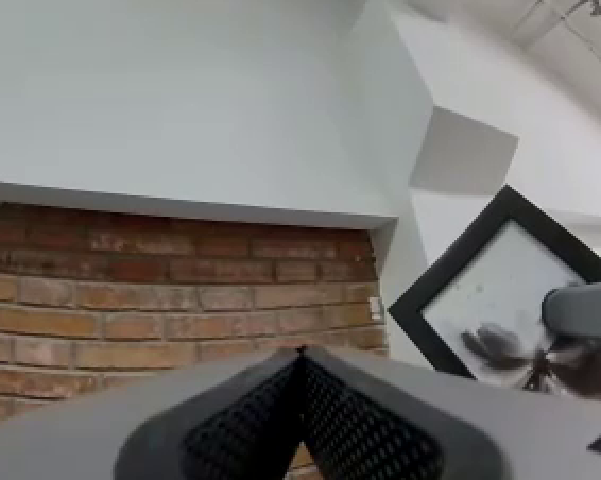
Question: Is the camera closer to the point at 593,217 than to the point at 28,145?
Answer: no

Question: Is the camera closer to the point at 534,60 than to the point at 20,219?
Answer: no

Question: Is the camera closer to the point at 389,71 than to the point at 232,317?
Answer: no

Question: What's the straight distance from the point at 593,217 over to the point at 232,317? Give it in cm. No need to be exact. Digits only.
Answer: 199

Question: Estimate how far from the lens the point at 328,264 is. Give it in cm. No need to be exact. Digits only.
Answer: 84

